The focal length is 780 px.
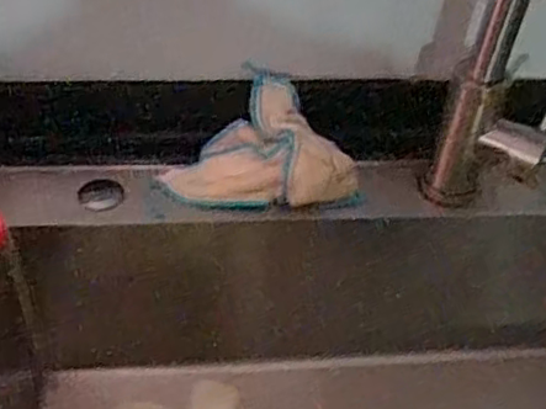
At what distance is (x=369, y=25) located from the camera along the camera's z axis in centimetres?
64.6

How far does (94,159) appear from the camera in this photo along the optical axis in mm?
688

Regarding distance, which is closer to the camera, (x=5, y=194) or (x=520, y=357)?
(x=5, y=194)

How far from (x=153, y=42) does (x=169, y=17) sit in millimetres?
26

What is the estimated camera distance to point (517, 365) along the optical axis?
0.827 m

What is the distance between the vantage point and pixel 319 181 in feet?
2.022

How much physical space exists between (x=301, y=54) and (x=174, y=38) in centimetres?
10.9

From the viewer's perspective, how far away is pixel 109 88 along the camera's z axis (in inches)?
26.45

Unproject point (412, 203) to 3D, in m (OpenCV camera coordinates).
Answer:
(0.124, -0.001, 0.696)

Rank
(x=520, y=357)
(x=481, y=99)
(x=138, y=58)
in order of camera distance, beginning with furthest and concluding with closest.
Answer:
(x=520, y=357) > (x=138, y=58) > (x=481, y=99)

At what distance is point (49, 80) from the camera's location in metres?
0.655

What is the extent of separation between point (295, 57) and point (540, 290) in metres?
0.353

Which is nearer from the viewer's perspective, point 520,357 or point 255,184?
point 255,184

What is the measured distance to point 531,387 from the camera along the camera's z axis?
0.823m

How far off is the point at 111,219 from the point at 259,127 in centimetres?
14.6

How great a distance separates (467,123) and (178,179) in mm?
235

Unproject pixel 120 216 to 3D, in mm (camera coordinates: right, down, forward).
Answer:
(-124, 10, 628)

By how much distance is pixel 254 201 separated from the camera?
636mm

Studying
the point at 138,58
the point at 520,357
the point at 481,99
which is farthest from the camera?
the point at 520,357

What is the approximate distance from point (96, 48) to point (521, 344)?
52.0cm

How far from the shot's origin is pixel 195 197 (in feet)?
2.095

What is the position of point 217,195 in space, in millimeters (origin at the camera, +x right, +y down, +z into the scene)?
(-46, -8, 638)
